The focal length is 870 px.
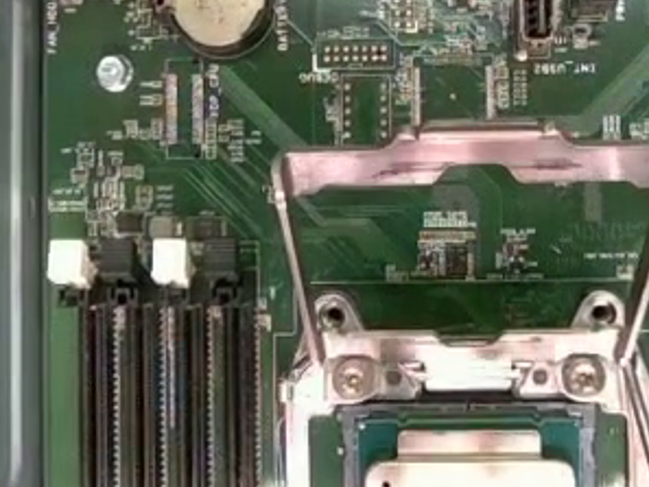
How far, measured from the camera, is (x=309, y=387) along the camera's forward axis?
18.0cm

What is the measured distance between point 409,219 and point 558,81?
0.04 metres

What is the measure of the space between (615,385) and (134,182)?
10.9cm

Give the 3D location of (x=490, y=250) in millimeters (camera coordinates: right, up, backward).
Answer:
(35, -1, -178)

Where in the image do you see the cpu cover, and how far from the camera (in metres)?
(464, 156), 0.177 metres

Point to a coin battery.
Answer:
[221,7]

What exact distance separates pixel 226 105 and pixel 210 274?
0.119 ft

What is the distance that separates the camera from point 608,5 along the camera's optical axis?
16.5 cm

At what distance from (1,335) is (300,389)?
0.201 ft

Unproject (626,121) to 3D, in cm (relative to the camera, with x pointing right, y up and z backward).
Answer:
(6.3, 2.5, -17.4)

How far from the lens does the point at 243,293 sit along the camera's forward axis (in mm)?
184

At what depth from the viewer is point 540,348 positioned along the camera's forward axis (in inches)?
6.60

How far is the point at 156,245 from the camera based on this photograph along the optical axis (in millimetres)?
170

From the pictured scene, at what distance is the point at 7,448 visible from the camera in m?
0.18

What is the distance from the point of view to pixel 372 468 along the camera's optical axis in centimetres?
17.4

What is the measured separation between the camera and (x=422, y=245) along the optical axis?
0.590ft
